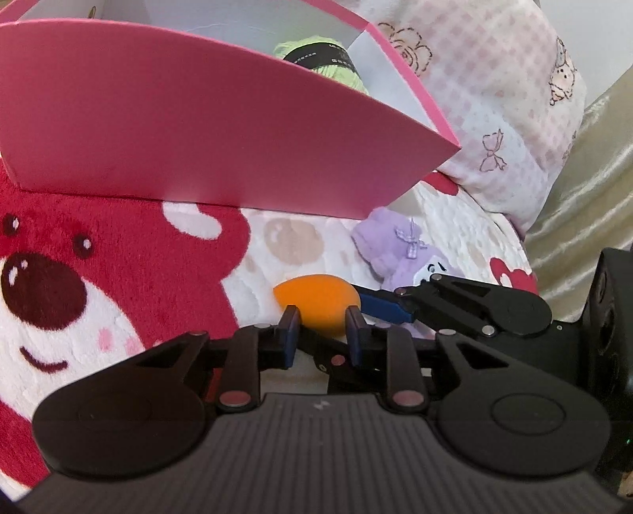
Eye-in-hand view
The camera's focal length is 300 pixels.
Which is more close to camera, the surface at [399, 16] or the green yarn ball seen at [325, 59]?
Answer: Looks like the green yarn ball seen at [325, 59].
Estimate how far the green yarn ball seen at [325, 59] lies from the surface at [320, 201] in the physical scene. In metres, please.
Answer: 0.135 metres or so.
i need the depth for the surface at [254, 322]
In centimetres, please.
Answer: Estimated at 15.9 centimetres.
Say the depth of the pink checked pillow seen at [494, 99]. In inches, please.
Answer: Looks like 13.7 inches.
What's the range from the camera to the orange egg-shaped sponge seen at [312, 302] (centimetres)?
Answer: About 15.9 centimetres from the camera.
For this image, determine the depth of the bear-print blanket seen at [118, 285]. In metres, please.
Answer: Approximately 0.123 metres.
